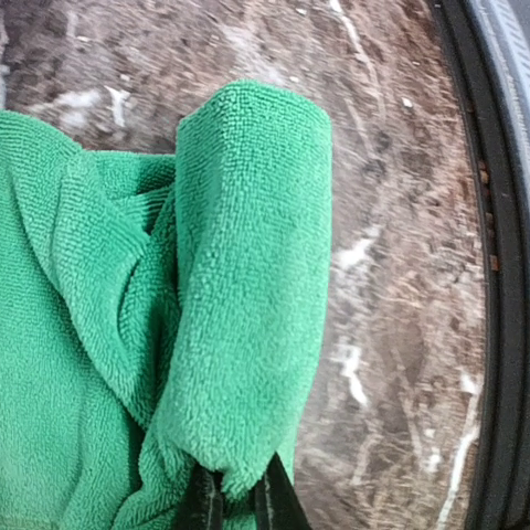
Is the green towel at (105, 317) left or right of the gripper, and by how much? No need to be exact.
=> left: 4 cm
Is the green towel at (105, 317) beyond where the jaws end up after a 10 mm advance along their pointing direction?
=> yes
